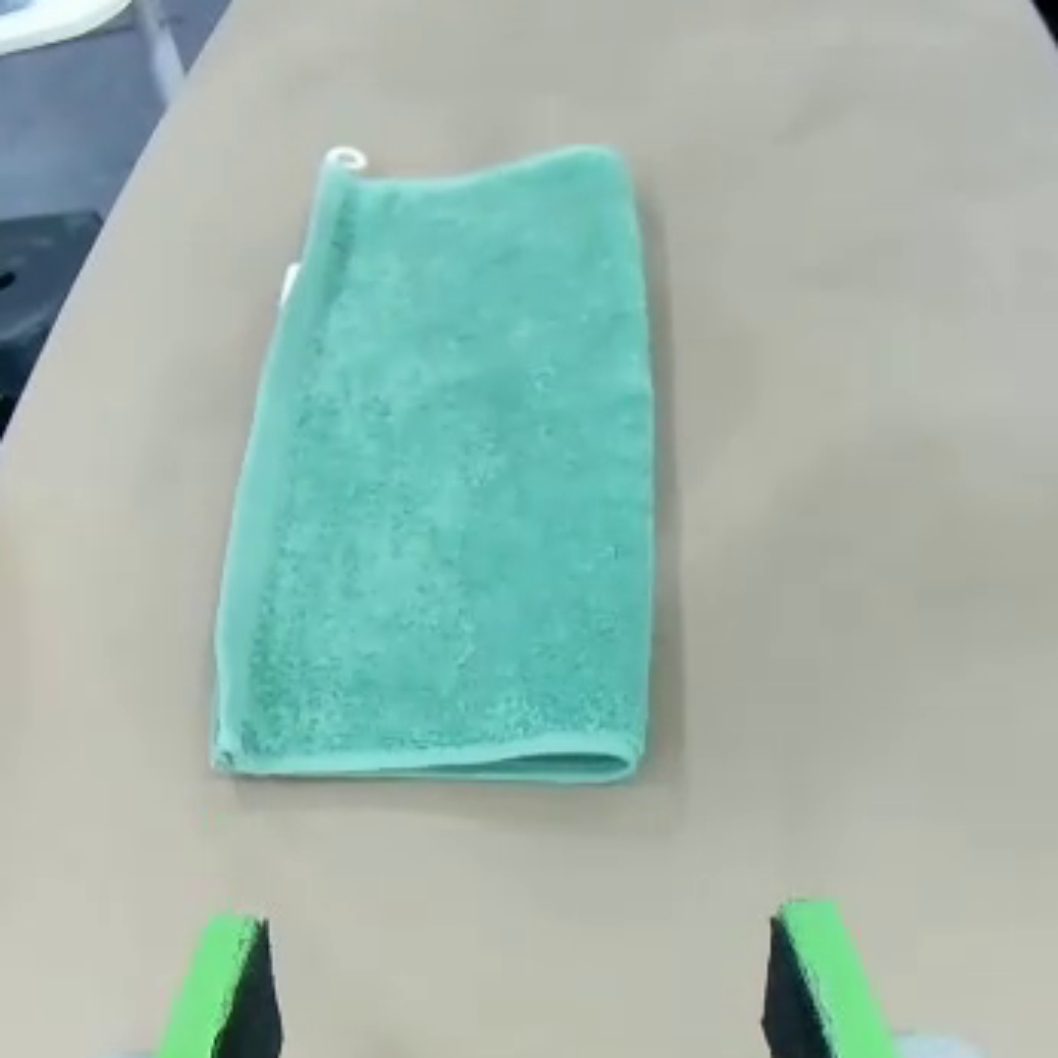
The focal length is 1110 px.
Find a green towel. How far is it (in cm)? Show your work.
Location: (441, 548)
Edge pixels: (245, 458), (652, 468)
Size in pixels = √((652 - 245)² + (468 - 458)²) = 407 px
Actual size ≈ 17.3 cm
Distance from the camera = focal length × actual size / size in pixels = 1110 × 17.3 / 407 = 47.2 cm
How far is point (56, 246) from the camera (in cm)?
132.1
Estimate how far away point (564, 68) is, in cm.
62.6
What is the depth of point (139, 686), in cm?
43.3
